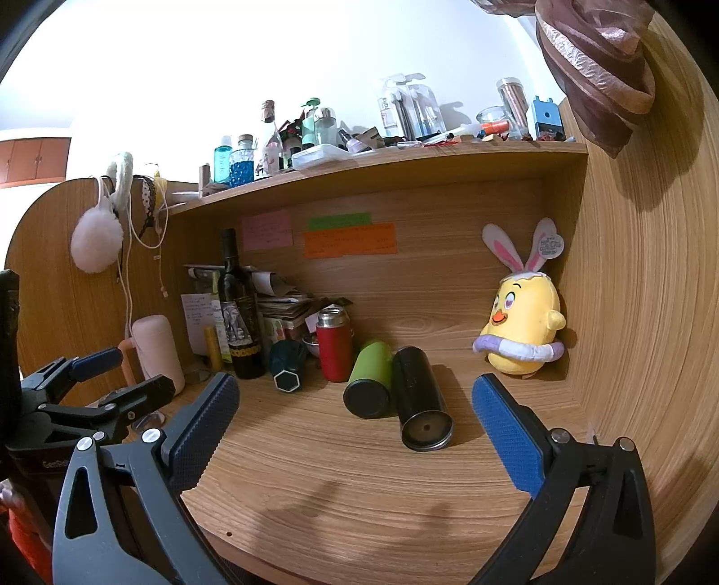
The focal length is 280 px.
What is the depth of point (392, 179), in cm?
43.2
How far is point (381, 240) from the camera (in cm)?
57.3
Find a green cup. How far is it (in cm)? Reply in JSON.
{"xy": [365, 397], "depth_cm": 36.6}
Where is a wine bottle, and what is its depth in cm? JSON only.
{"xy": [236, 289], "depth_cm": 48.8}
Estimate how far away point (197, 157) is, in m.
0.70
